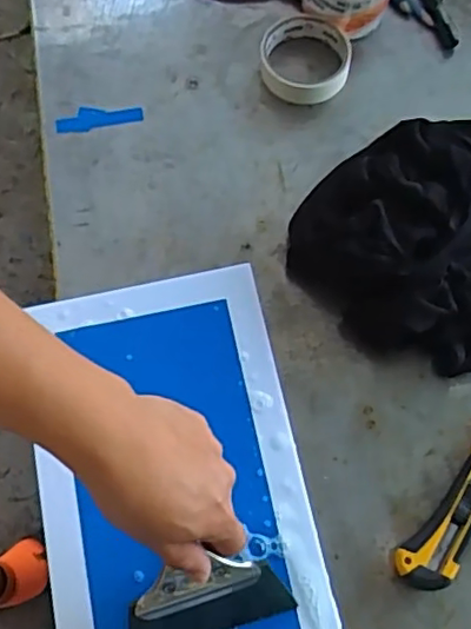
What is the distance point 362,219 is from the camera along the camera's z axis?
0.568m

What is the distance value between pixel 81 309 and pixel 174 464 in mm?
233

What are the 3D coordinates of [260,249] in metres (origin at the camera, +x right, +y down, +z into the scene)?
(0.023, -0.057, 0.612)

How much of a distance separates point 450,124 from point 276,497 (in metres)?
0.377

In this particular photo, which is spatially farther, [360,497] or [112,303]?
[112,303]

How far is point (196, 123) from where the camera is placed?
2.182ft

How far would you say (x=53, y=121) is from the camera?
26.41 inches

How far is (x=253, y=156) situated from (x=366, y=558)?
370 mm

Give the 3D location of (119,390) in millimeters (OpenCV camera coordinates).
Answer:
(-64, 42, 384)

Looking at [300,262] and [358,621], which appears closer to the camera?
[358,621]

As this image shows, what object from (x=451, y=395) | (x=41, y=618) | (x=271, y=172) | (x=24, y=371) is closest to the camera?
(x=24, y=371)

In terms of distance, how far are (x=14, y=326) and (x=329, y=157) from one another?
0.385 m

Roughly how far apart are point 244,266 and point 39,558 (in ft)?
2.603

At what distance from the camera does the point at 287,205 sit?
2.052 feet

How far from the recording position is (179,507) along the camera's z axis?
0.393 m

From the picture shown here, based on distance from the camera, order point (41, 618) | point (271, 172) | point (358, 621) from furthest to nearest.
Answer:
point (41, 618)
point (271, 172)
point (358, 621)

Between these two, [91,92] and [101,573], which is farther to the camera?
[91,92]

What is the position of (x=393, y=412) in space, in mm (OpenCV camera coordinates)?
(129, 80, 552)

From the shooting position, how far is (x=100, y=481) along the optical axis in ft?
1.219

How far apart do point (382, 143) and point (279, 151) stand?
9.5 cm

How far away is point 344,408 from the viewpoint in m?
0.554

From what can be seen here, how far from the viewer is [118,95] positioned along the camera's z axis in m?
0.679

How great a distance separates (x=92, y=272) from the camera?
611 millimetres
